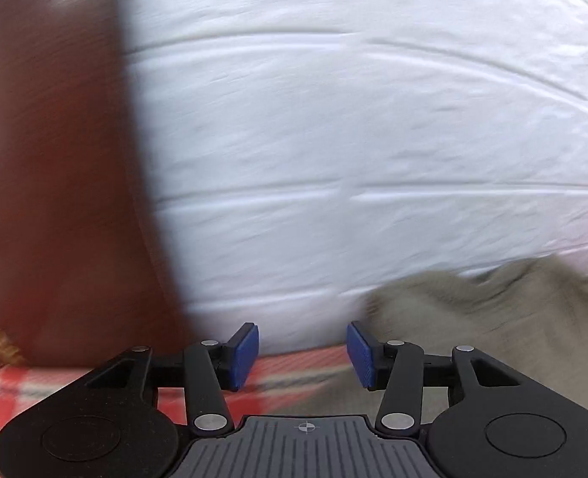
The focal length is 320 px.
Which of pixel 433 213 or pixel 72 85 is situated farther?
pixel 433 213

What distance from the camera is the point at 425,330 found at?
18.2cm

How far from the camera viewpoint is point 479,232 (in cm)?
20.8

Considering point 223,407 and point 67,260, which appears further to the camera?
point 67,260

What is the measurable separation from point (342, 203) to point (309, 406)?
0.360 feet

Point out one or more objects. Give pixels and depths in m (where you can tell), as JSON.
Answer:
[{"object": "dark brown headboard", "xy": [36, 176], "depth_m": 0.113}, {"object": "olive-green ribbed garment", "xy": [504, 326], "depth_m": 0.177}, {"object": "red plaid cloth", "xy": [1, 395]}]

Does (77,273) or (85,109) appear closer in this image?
(85,109)

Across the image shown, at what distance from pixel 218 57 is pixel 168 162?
0.181 feet

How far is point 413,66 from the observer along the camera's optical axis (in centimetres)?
13.2

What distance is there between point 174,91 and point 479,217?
0.204 metres

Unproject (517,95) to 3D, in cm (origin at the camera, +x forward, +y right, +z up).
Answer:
(14.5, 13.5, 9.0)

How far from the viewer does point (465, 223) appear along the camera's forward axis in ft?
0.653

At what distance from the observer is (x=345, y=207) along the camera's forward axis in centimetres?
17.6

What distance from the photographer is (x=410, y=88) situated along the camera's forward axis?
0.458 feet

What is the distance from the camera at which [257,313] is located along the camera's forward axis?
213 millimetres

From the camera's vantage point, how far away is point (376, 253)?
0.659 ft

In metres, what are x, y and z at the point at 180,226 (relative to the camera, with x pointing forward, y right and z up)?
(0.165, -0.061, 0.007)

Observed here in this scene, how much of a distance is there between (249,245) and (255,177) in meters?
0.042
